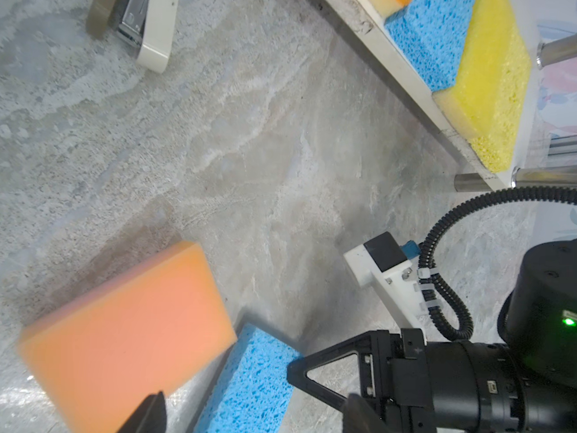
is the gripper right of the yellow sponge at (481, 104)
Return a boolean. False
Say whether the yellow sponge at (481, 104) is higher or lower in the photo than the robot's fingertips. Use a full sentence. The yellow sponge at (481, 104) is higher in the photo.
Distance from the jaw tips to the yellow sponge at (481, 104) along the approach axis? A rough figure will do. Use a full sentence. Moving straight along its axis, the tool tip reaches the level of the yellow sponge at (481, 104) after 22 cm.
